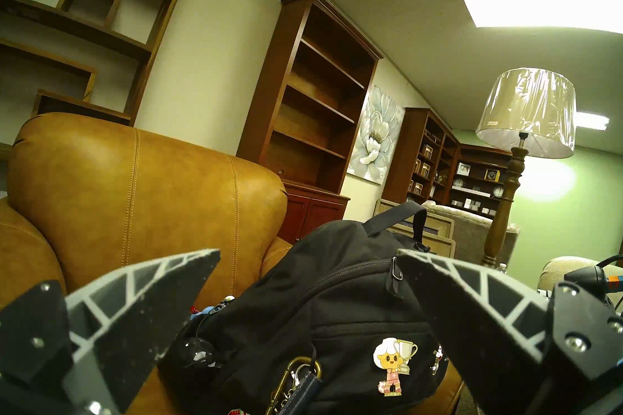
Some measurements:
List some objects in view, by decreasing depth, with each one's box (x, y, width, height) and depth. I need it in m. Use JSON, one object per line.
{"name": "brown wooden bookcase", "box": [442, 145, 69, 74], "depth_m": 4.130}
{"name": "brown wooden bookcase", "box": [382, 108, 76, 96], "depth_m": 3.603}
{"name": "white flower painting", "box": [347, 86, 58, 98], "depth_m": 3.064}
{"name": "wooden wall shelf", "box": [31, 90, 100, 36], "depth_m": 1.028}
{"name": "table lamp", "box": [476, 68, 100, 200], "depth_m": 0.830}
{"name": "cartoon character pin", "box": [373, 337, 45, 60], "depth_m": 0.243}

